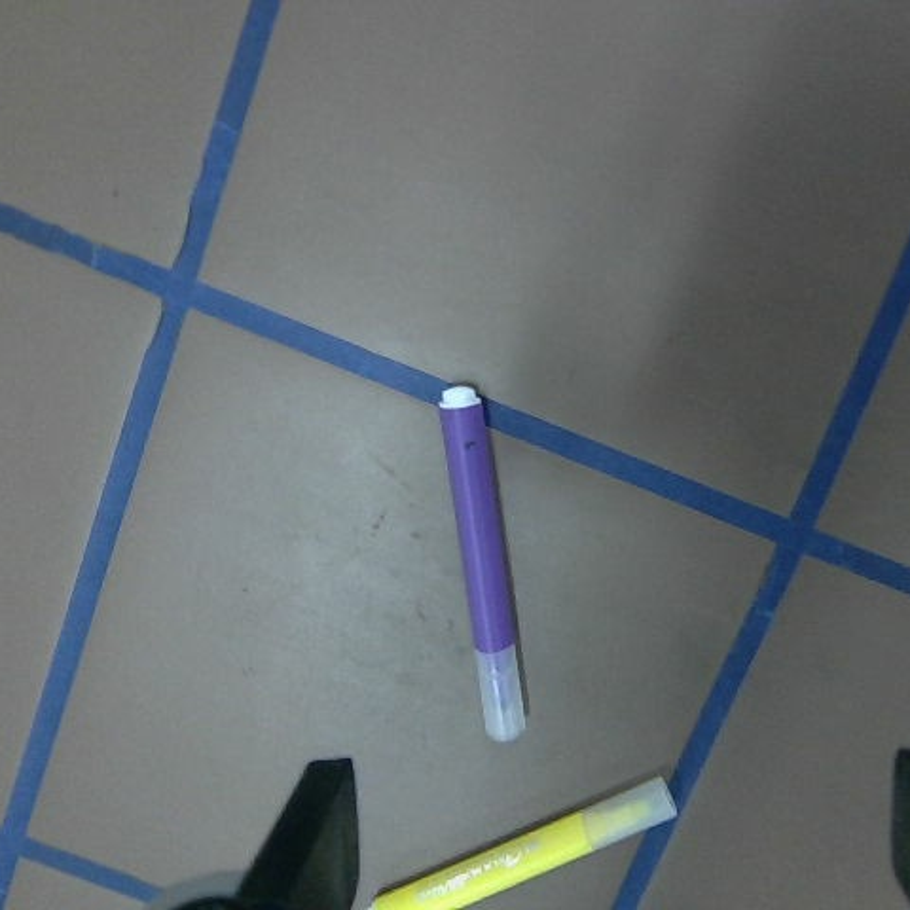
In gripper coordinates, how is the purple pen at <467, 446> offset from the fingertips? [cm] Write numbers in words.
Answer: Four centimetres to the left / five centimetres up / fifteen centimetres forward
